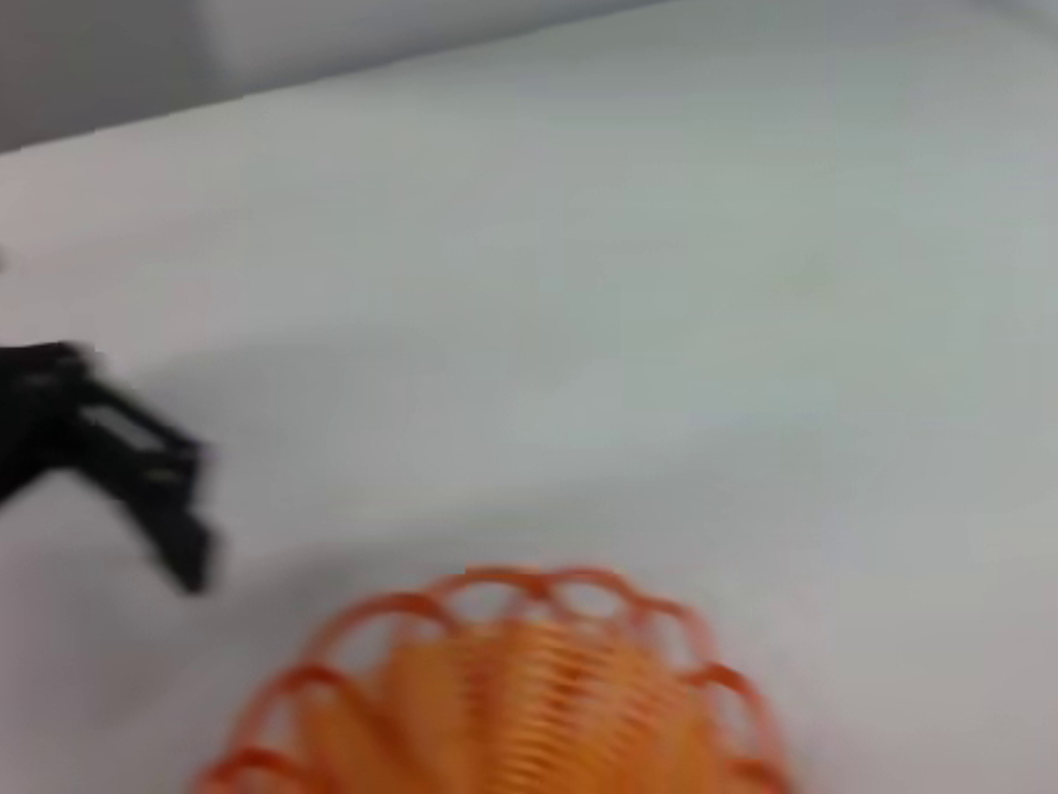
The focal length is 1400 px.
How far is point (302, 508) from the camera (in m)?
0.451
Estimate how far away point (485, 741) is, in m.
0.346
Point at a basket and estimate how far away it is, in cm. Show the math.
Position in the image: (586, 686)
Edges: (272, 681), (748, 681)
Size in the image = 748 − 272 = 476 px
Real size ≈ 11.2 cm
Depth = focal length × real size ÷ size in the image = 1400 × 11.2 ÷ 476 = 32.9 cm
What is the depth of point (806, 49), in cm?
72.8
